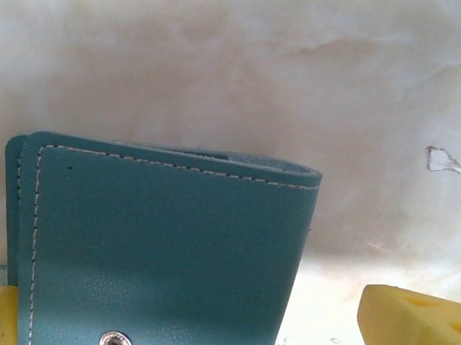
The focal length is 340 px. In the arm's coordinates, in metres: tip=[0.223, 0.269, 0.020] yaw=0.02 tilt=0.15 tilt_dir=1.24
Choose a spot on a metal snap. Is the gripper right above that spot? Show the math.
Metal snap: pixel (115, 344)
Going straight down, the gripper lands at: (192, 302)
Offset right in the picture ~ -0.020 m
Offset up in the picture ~ -0.007 m
Picture right, in the arm's axes = (cos(yaw), sin(yaw)) = (cos(0.02), sin(0.02)) = (1.000, 0.020)
Picture up, in the arm's axes = (-sin(yaw), cos(yaw)) = (-0.020, 1.000)
Move = offset right * picture right + offset up * picture up = -0.020 * (1.000, 0.020) + (-0.007) * (-0.020, 1.000) = (-0.020, -0.007) m
New position = tip + move = (0.223, 0.269) + (-0.020, -0.007) = (0.203, 0.262) m
Distance to move = sqrt((-0.020)**2 + (-0.007)**2) = 0.021 m
Lined up (within 0.02 m)? 0.021 >= 0.02, so no
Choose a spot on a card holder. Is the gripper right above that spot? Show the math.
Card holder: pixel (164, 248)
Going straight down, the gripper lands at: (192, 302)
Offset right in the picture ~ -0.007 m
Offset up in the picture ~ 0.021 m
Picture right, in the arm's axes = (cos(yaw), sin(yaw)) = (cos(0.02), sin(0.02)) = (1.000, 0.020)
Picture up, in the arm's axes = (-sin(yaw), cos(yaw)) = (-0.020, 1.000)
Move = offset right * picture right + offset up * picture up = -0.007 * (1.000, 0.020) + 0.021 * (-0.020, 1.000) = (-0.007, 0.021) m
New position = tip + move = (0.223, 0.269) + (-0.007, 0.021) = (0.216, 0.290) m
Distance to move = sqrt((-0.007)**2 + 0.021**2) = 0.022 m
Lined up (within 0.02 m)? 0.022 >= 0.02, so no
